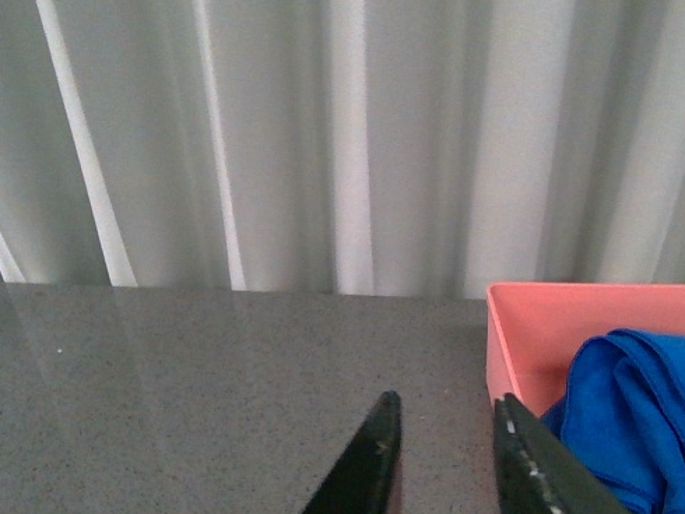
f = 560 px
Query: In image terms, is the towel located at x=682, y=422 left of the end effector?
A. Yes
B. No
Result: B.
Query: Estimate the vertical offset, in the gripper's own frame, from the end-effector axis to the towel located at x=682, y=422.
A. 9.0 inches down
B. 9.0 inches up
Result: A.
Query: Moving forward 6.2 inches along where it's aimed, does the hand stay short of the towel located at x=682, y=422?
A. No
B. Yes
Result: B.
